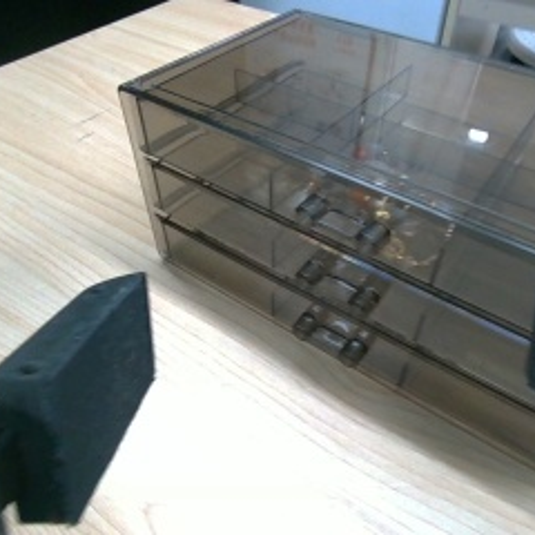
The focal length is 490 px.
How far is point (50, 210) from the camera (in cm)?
31.2
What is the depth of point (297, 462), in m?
0.202
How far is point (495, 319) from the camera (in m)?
0.168
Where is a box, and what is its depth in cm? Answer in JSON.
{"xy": [397, 228], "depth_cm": 16.8}
